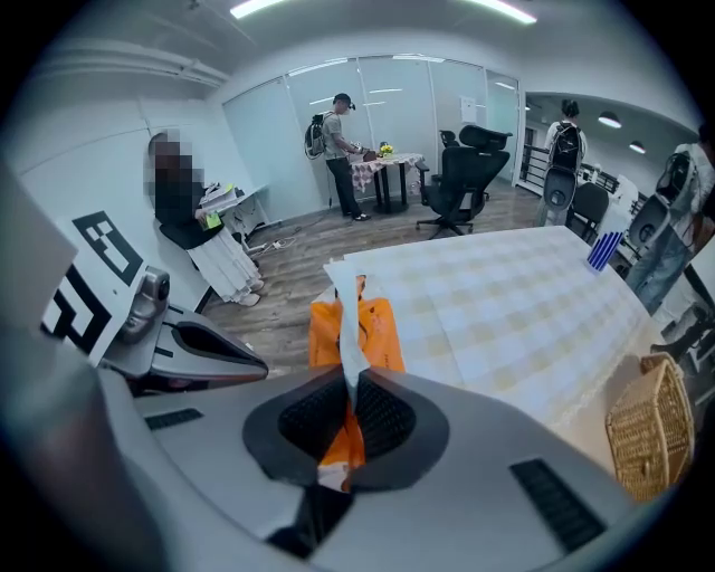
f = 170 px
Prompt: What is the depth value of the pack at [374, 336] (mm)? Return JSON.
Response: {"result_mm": 121}

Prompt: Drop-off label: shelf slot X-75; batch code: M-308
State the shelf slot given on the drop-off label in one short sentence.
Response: The shelf slot is X-75.

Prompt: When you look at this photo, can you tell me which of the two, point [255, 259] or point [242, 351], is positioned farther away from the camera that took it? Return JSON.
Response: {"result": "point [255, 259]"}

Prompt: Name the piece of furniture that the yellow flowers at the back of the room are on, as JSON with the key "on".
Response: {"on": "table"}

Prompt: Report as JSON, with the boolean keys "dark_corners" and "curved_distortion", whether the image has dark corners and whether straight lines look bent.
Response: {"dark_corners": true, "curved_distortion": true}

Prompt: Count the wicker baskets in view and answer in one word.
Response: One

